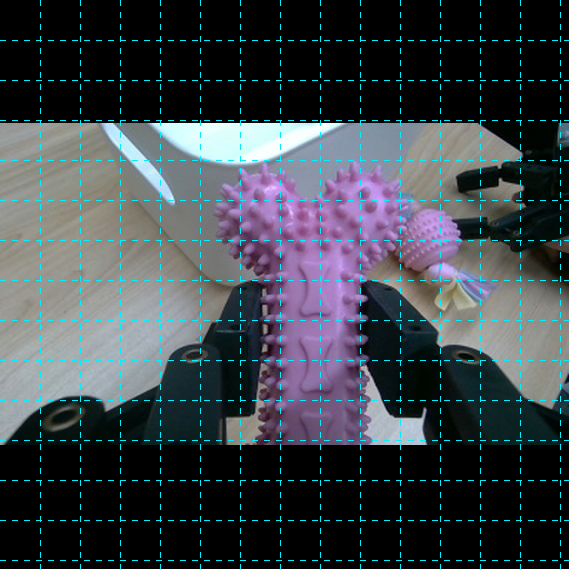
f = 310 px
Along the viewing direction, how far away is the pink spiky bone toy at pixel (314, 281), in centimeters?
7.9 centimetres

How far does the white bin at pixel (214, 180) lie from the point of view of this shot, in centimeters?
14.4 centimetres

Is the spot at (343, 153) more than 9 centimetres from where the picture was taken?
yes

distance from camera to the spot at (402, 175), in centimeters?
36.7 centimetres

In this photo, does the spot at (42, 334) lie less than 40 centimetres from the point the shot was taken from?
yes

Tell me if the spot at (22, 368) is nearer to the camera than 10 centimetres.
no

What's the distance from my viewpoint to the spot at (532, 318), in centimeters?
30.6 centimetres

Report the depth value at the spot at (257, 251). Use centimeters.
8.7 centimetres

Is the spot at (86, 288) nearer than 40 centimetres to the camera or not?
yes

